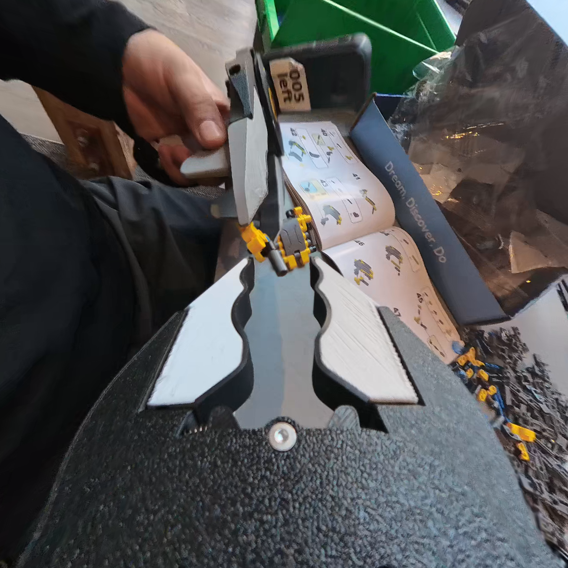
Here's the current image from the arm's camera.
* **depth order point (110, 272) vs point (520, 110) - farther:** point (520, 110)
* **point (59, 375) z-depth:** 16.2 cm
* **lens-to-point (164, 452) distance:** 4.9 cm
